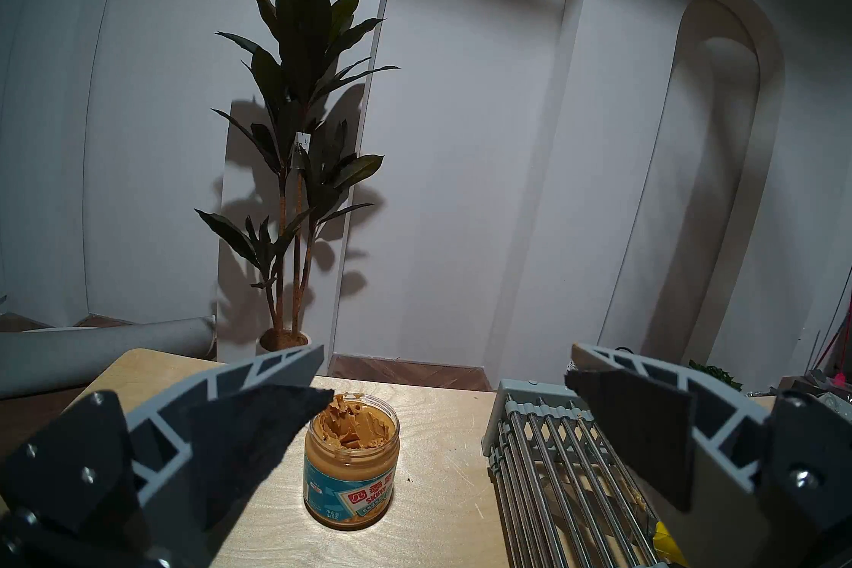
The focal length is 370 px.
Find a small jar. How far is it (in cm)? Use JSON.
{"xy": [349, 482], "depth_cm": 25.4}
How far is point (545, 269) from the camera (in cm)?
169.3
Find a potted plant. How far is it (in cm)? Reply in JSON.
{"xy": [312, 29], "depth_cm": 104.0}
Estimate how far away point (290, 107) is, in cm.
113.1
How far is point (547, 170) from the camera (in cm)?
157.7
